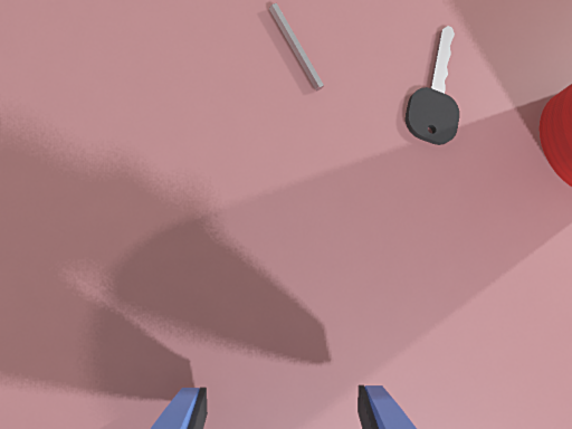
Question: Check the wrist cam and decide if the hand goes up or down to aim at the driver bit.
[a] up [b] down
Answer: a

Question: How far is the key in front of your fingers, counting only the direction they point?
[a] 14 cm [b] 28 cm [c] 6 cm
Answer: c

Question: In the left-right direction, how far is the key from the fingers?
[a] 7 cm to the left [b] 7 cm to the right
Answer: b

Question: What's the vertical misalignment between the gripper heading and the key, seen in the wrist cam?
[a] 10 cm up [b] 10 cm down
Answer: a

